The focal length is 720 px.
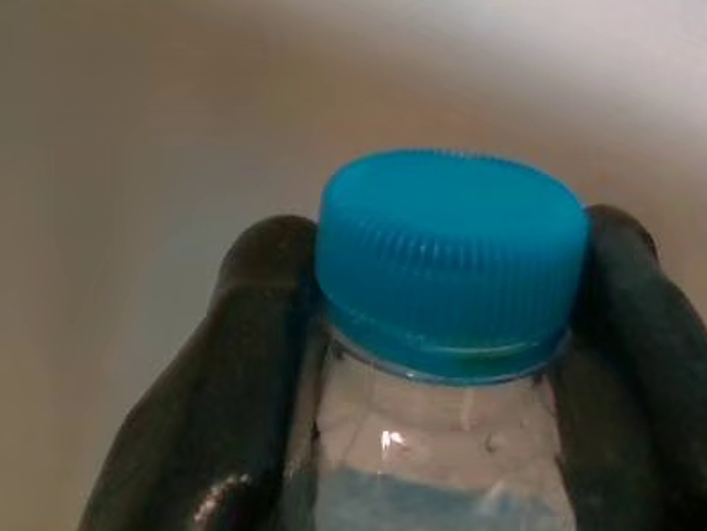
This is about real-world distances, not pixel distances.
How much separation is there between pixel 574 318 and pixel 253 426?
0.04 m

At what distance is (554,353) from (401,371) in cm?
1.7

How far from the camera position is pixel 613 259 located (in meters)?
0.08

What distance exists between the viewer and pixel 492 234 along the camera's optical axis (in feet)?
0.23

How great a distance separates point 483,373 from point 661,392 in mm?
18

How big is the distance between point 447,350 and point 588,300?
0.02 meters

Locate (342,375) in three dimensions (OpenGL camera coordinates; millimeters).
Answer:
(-1, -12, -78)

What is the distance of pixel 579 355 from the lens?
0.08 metres

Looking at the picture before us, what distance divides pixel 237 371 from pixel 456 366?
0.073 feet

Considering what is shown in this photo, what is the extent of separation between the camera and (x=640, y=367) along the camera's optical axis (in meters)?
0.07

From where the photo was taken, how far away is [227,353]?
67 mm

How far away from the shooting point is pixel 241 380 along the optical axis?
0.07 m

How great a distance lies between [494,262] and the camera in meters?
0.07

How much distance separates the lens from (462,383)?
74mm

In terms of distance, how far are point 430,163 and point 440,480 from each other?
37 mm

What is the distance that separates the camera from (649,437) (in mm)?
62

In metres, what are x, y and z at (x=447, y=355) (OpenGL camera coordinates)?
(0.009, -0.009, -0.073)

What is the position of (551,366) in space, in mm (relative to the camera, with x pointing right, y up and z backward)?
(22, -11, -78)
